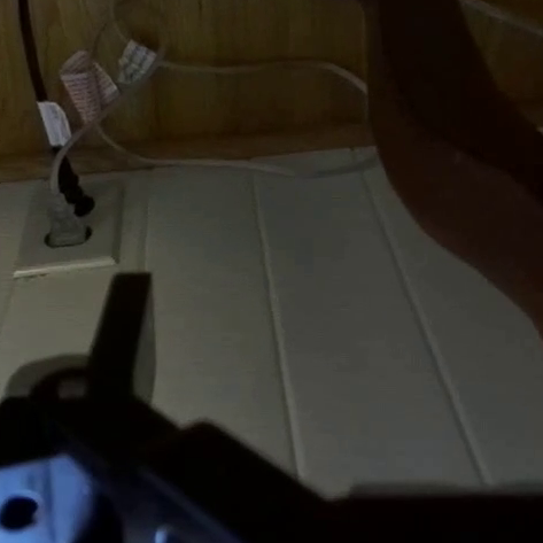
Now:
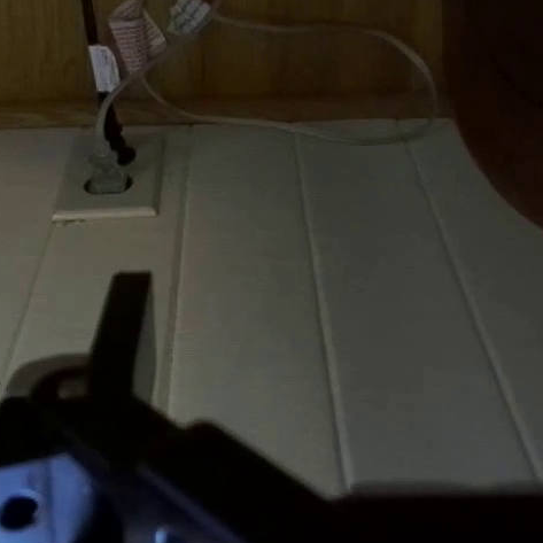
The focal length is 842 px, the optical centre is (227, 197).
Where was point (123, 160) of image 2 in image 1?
[80, 211]
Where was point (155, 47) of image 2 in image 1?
[108, 96]
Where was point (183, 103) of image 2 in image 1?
[140, 148]
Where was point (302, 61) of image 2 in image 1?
[254, 98]
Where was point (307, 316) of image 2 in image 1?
[266, 355]
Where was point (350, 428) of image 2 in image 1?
[310, 467]
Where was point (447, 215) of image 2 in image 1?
[402, 241]
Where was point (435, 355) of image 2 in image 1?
[392, 385]
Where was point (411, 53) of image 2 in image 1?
[359, 82]
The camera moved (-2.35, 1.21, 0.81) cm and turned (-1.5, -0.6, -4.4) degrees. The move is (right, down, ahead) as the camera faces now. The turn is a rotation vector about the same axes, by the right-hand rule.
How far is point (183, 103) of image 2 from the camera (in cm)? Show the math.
Same point in image 1: (140, 148)
Lens distortion: small
With the camera's turn undone = (140, 148) rotated by (1.5, 0.6, 4.4) degrees = (154, 120)
Shift in x = 154 - 183 = -29 px
Pixels from centre = 154 - 227 = -73 px
Depth = (focal length * move right - pixels from centre * move ahead) / shift = (842 * (-2.35) - (-73) * 0.81) / (-29) = (-1978.7 - (-59.13)) / (-29) = -1919.57 / (-29) = 66.2 cm
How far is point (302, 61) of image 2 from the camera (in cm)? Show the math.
Same point in image 1: (254, 98)
Lens distortion: small
With the camera's turn undone = (254, 98) rotated by (1.5, 0.6, 4.4) degrees = (271, 78)
Shift in x = 271 - 302 = -31 px
Pixels from centre = 271 - 227 = 44 px
Depth = (focal length * move right - pixels from centre * move ahead) / shift = (842 * (-2.35) - 44 * 0.81) / (-31) = (-1978.7 - 35.64) / (-31) = -2014.34 / (-31) = 65.0 cm
